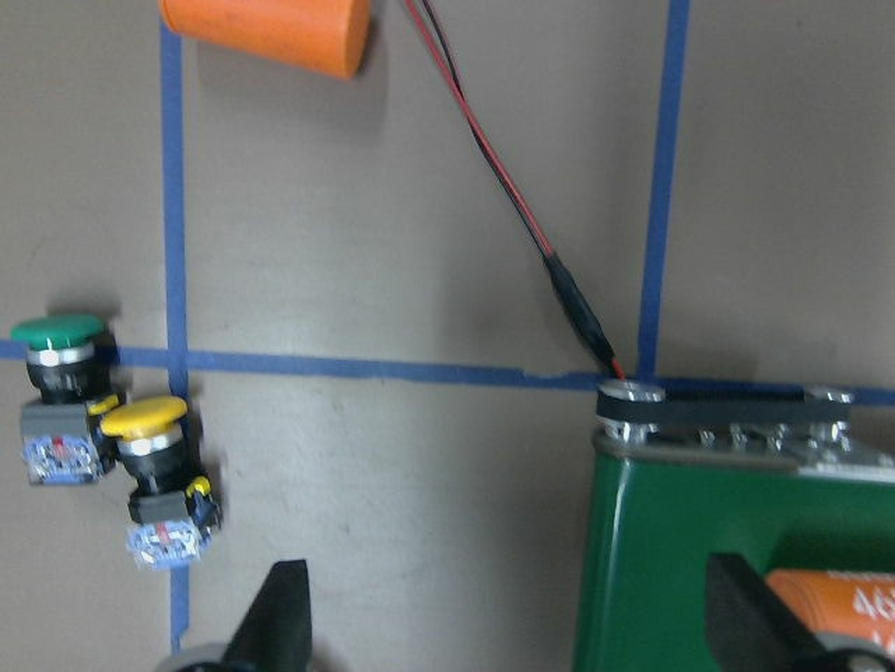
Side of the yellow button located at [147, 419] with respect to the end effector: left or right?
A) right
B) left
B)
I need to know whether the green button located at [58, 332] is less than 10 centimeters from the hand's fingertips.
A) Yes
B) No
B)
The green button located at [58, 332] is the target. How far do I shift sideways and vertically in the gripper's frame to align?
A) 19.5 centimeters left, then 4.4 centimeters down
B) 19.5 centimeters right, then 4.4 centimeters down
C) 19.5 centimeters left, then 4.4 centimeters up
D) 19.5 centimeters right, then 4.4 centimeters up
C)
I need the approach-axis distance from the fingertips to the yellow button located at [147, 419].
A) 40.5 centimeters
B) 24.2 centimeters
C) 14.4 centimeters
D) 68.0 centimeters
C)
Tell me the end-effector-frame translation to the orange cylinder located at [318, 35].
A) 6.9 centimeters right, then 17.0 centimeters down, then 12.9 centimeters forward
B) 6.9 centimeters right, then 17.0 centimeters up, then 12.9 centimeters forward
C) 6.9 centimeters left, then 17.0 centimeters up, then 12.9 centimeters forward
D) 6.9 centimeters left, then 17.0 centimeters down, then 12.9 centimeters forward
C)
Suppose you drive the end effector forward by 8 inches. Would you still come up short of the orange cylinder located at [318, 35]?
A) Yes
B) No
B)
